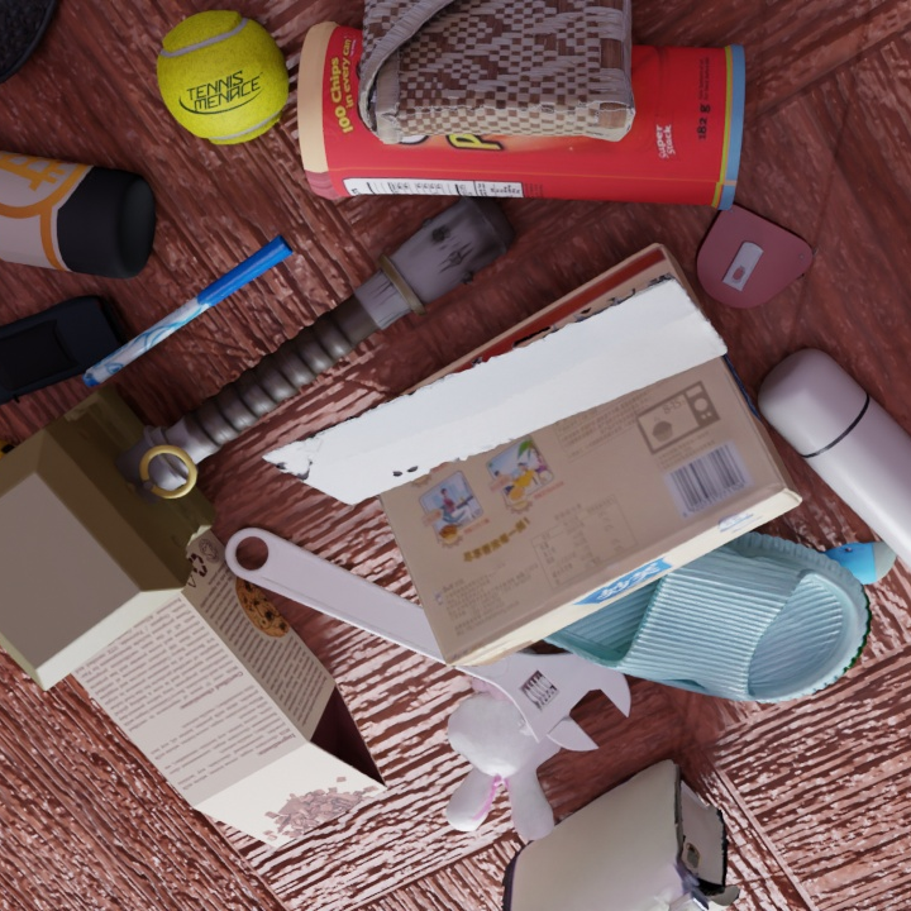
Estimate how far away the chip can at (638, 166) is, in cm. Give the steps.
Edge pixels: (295, 107), (743, 133)
Actual size across the line of sight ≈ 22.8 cm
Size in pixels = √((743 - 295)² + (133 - 107)²) = 449 px
Focal length ≈ 1160 px
Distance from the camera = focal length × actual size / size in pixels = 1160 × 22.8 / 449 = 58.9 cm
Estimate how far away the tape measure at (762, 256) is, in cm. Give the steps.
Edge pixels: (712, 221), (808, 270)
Actual size across the line of sight ≈ 5.9 cm
Size in pixels = √((808 - 712)² + (270 - 221)²) = 108 px
Distance from the camera = focal length × actual size / size in pixels = 1160 × 5.9 / 108 = 63.4 cm
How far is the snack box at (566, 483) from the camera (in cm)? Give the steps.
Edge pixels: (397, 546), (732, 372)
Actual size across the line of sight ≈ 20.7 cm
Size in pixels = √((732 - 397)² + (546 - 372)²) = 377 px
Distance from the camera = focal length × actual size / size in pixels = 1160 × 20.7 / 377 = 63.7 cm
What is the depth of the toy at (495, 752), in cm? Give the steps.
Edge pixels: (476, 681), (476, 830)
Actual size across the line of sight ≈ 9.7 cm
Size in pixels = 830 - 681 = 149 px
Distance from the camera = focal length × actual size / size in pixels = 1160 × 9.7 / 149 = 75.5 cm
